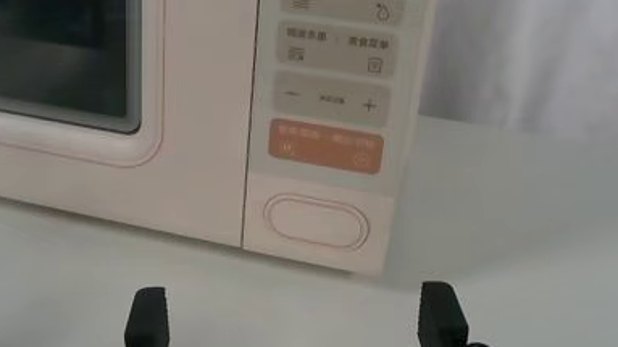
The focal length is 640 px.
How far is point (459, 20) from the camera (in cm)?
65.2
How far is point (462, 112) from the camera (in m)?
0.682
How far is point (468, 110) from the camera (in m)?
0.679
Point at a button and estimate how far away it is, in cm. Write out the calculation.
Location: (317, 218)
Edges: (263, 213), (368, 231)
Size in pixels = √((368 - 263)² + (231 - 213)²) = 107 px
Physical size ≈ 5.8 cm
Distance from the camera = focal length · physical size / size in pixels = 640 · 5.8 / 107 = 34.7 cm
